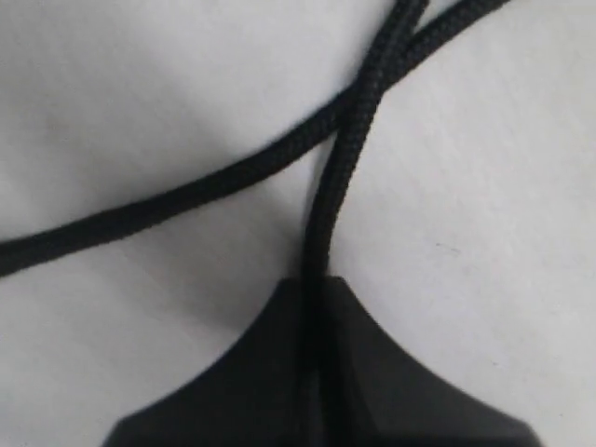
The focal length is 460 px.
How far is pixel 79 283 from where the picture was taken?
0.381 ft

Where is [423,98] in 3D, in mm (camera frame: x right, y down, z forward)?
(33, -28, 119)

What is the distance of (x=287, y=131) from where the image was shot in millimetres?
115

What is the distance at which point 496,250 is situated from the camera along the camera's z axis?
0.14 m

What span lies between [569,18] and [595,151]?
0.04 meters

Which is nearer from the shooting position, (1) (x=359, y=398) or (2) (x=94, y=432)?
(1) (x=359, y=398)

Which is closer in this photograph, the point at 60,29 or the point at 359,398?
the point at 359,398

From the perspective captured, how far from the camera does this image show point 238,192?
11.7 cm

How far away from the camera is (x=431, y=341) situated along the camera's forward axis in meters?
0.14

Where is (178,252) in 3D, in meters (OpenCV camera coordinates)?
(-0.031, 0.012, 0.119)

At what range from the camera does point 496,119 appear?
124mm

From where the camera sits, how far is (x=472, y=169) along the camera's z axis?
0.415 ft

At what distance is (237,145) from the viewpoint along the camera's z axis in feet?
0.37

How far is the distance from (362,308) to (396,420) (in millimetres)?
42

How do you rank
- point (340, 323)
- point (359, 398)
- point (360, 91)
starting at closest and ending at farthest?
point (359, 398), point (340, 323), point (360, 91)

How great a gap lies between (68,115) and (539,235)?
0.13 meters

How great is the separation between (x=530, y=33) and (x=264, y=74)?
0.228 feet

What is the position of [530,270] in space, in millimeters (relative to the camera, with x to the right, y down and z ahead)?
(70, 19, 139)

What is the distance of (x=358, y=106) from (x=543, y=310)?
0.295 feet

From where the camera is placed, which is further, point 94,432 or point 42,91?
point 94,432

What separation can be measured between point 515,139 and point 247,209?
7.5cm

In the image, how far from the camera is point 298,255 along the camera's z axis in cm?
12.4

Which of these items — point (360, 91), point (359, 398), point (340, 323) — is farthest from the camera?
point (360, 91)
